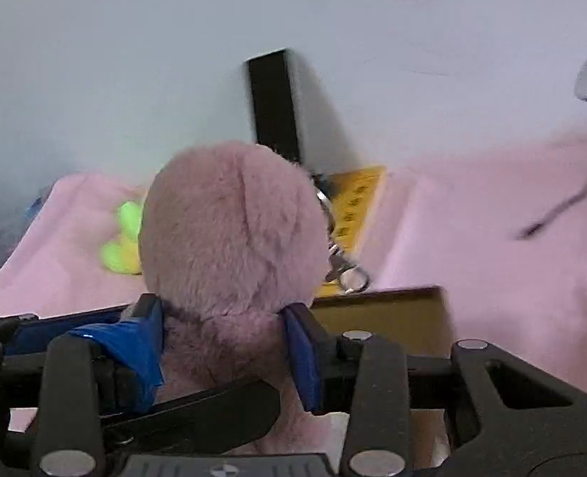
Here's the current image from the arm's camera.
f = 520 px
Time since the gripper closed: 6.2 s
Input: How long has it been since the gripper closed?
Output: 6.2 seconds
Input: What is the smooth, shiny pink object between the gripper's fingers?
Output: The pink object there is fuzzy rather than smooth and shiny, and it looks like a plush toy.
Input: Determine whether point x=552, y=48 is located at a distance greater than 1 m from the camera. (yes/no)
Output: no
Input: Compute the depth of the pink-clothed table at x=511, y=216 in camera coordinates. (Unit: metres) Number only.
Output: 0.531
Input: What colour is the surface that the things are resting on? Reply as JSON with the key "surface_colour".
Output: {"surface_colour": "pink"}
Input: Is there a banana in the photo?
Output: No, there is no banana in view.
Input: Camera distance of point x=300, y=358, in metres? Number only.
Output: 0.117
